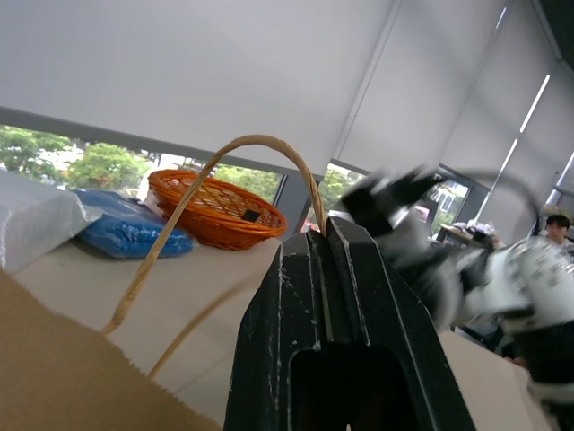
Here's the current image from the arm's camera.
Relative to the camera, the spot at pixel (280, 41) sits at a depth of 1.032 meters.
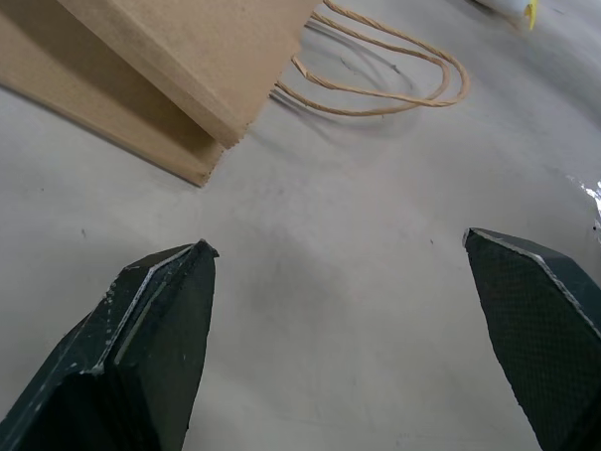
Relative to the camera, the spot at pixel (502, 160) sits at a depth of 0.214 meters.
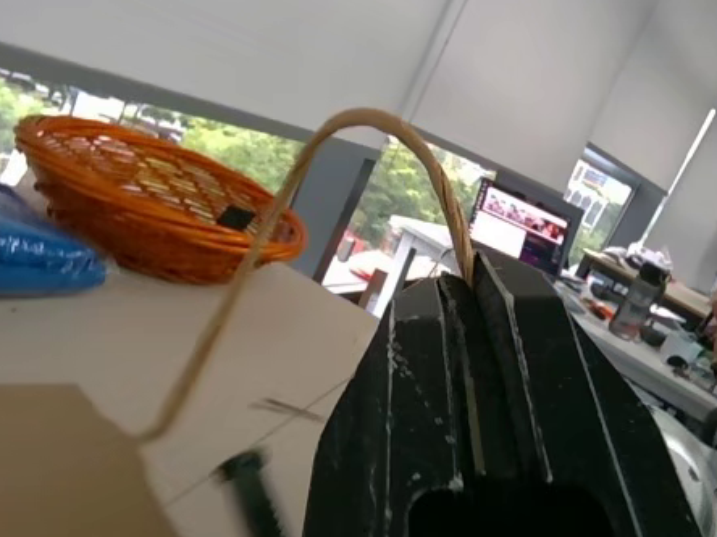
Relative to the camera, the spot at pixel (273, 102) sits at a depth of 1.128 meters.
